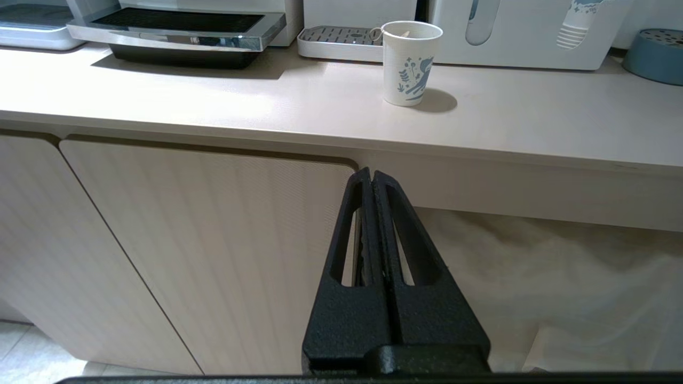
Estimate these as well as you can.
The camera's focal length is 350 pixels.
measured depth of the surface at (299, 171) (inches)	17
depth reading for the surface at (245, 190) (inches)	18
line length the surface at (542, 140) to the surface at (660, 148) (inches)	5
nearer of the surface at (660, 148) and the surface at (575, 97)	surface at (660, 148)
range to the surface at (542, 140) (inches)	16
range to the surface at (260, 43) (inches)	19
